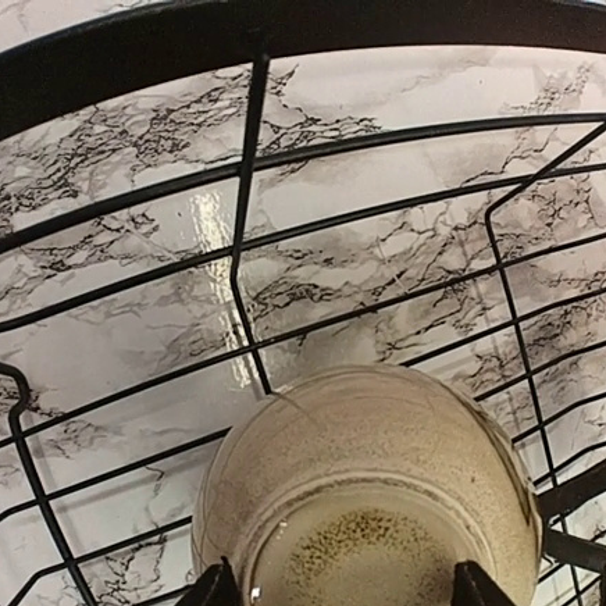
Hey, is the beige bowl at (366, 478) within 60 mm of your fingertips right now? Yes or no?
yes
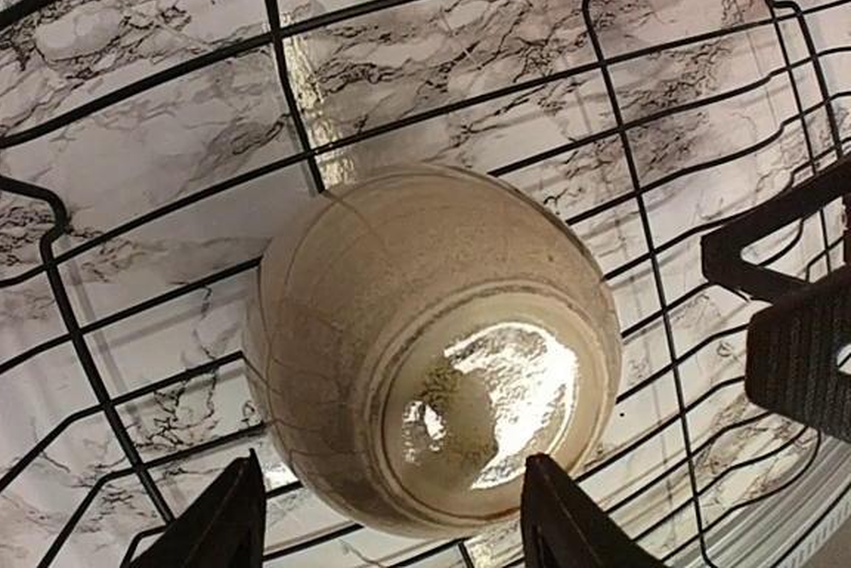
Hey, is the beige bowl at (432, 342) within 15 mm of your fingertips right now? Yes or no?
no
